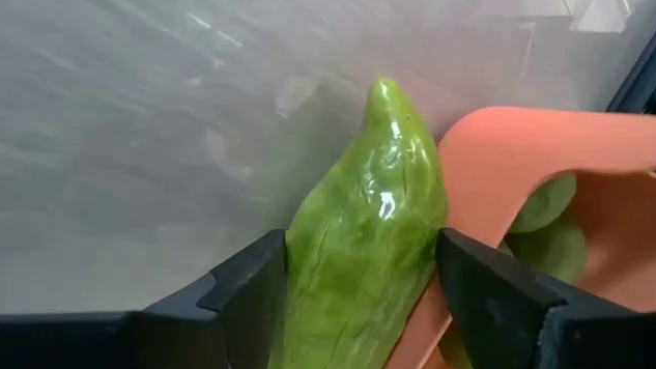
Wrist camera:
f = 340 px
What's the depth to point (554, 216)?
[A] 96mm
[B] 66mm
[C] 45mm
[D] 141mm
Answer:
[D] 141mm
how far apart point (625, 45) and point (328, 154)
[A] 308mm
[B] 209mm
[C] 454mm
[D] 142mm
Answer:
[B] 209mm
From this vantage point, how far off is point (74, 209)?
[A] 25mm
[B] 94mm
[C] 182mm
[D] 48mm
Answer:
[B] 94mm
